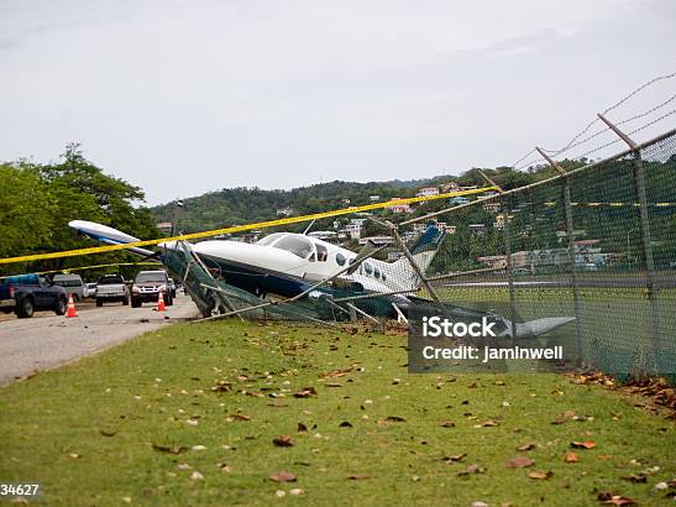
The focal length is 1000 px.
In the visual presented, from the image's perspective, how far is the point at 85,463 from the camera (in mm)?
6503

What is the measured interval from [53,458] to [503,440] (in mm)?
3496

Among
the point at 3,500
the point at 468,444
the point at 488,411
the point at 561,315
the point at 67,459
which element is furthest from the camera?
the point at 561,315

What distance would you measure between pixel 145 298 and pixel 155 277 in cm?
141

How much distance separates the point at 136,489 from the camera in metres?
6.00

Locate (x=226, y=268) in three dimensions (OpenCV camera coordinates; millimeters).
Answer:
(-2593, 360, 23380)

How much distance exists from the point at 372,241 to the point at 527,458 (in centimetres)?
1135

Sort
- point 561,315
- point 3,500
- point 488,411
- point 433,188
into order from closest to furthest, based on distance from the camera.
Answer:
point 3,500, point 488,411, point 561,315, point 433,188

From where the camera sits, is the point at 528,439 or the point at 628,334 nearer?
the point at 528,439

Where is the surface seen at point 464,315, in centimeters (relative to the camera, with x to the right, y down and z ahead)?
(197, 98, 1569)

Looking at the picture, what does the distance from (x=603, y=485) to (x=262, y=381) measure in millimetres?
5603

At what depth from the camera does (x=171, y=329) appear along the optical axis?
1843cm

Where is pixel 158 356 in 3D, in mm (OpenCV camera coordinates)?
(-2266, 1305, 12684)

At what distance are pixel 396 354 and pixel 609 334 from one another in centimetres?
439

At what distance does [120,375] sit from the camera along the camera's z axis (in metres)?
10.6

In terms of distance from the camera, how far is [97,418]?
7.96m

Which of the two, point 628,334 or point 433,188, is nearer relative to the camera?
point 628,334

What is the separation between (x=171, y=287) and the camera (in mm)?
47265

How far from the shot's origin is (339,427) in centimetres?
848

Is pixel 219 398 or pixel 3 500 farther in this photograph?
pixel 219 398

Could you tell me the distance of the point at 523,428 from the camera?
8.51m

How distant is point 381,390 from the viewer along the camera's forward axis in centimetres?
1089

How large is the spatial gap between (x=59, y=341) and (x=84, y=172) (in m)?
65.0
